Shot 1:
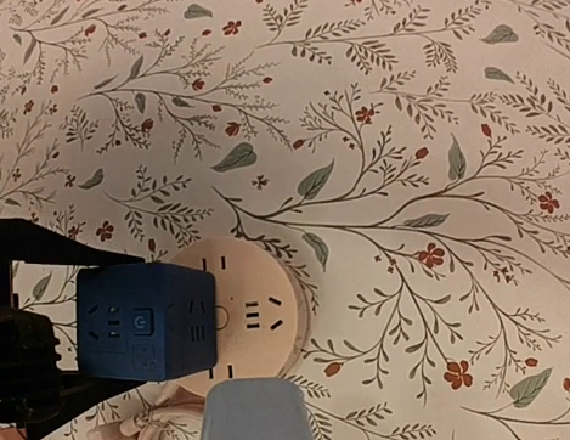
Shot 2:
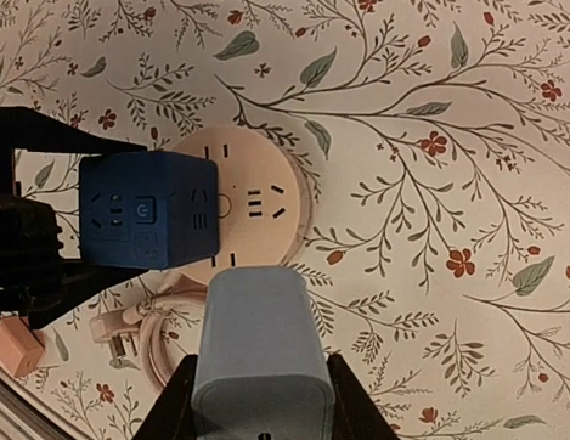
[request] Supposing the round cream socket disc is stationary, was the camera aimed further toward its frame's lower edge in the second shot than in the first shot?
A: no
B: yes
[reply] B
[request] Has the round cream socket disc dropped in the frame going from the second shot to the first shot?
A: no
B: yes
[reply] B
